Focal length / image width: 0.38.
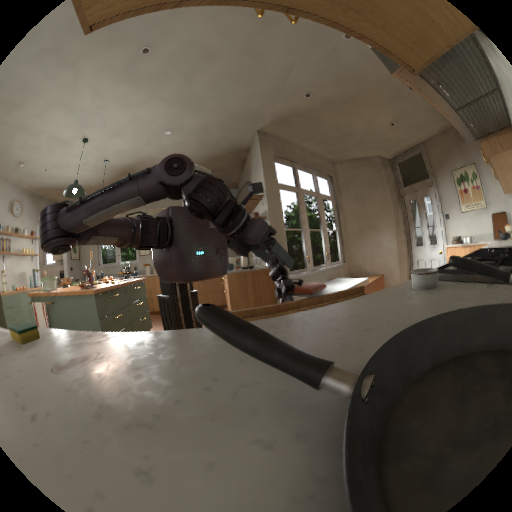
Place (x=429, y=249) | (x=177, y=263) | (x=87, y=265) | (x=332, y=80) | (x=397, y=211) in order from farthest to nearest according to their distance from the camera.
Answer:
(x=87, y=265) > (x=397, y=211) > (x=429, y=249) > (x=332, y=80) > (x=177, y=263)

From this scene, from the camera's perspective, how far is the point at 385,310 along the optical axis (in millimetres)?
315

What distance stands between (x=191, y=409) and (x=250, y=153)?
336.9cm

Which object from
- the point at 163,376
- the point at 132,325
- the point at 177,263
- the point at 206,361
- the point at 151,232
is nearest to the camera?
the point at 163,376

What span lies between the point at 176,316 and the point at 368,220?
370.7cm

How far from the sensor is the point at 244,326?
165mm

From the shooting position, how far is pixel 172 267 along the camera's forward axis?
598 mm

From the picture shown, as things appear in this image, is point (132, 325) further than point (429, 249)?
No

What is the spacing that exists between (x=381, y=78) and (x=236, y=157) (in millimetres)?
2666

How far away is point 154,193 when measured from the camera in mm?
293

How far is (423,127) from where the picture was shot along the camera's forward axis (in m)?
1.785

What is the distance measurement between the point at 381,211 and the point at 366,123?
1743 mm

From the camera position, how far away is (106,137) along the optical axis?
168.9 cm

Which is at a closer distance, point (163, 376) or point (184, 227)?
point (163, 376)

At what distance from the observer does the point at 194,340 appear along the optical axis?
30.6 centimetres

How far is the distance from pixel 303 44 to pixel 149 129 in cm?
207.7

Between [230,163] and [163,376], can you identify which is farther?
[230,163]

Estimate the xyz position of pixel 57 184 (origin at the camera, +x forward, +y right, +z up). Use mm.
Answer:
(2119, -3886, 1400)

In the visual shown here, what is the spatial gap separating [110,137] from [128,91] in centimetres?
89.6

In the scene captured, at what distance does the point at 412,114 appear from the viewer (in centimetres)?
158.5

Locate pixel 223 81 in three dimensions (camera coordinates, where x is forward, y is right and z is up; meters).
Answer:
(1.378, -0.333, 1.789)

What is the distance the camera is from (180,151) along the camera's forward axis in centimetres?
262.2

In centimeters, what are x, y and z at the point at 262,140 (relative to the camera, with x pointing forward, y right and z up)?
(239.8, 9.2, 164.3)
